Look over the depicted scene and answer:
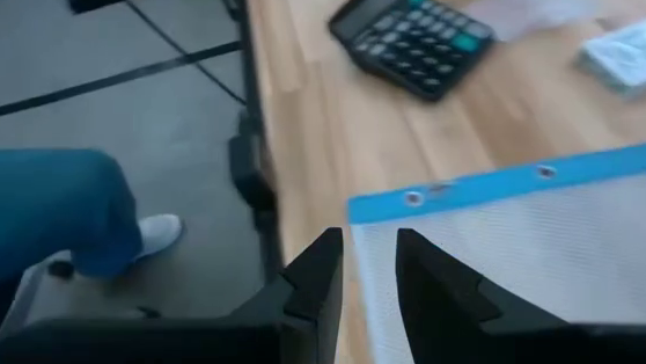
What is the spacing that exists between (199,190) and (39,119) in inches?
36.02

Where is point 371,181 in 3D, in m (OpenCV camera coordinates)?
(0.043, -0.001, 0.332)

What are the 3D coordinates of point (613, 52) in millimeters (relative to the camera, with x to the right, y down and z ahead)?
(266, -119, 334)

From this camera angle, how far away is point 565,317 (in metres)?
0.247

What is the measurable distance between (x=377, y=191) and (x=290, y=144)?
0.103 meters

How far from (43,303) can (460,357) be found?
140.8cm

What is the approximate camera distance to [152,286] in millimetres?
1096

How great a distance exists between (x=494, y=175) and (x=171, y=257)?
104.0 cm

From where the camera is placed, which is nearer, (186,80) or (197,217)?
(197,217)

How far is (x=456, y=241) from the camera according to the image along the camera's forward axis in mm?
289

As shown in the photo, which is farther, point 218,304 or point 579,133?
point 218,304

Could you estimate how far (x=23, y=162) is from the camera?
64.6 centimetres

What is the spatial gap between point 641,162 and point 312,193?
0.888 feet

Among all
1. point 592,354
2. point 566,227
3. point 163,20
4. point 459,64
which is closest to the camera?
point 592,354

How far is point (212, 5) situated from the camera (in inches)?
72.79

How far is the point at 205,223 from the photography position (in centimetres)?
117.6

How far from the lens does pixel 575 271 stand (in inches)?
10.26

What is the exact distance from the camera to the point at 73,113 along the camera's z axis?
1590 mm

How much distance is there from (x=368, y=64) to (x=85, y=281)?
116.0 cm

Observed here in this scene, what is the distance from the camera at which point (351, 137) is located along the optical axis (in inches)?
14.27

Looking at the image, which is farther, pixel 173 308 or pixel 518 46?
pixel 173 308

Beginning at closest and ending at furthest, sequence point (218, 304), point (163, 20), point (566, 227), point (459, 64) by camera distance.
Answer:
point (566, 227), point (459, 64), point (218, 304), point (163, 20)

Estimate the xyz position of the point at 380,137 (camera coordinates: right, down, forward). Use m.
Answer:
(0.054, -0.042, 0.356)
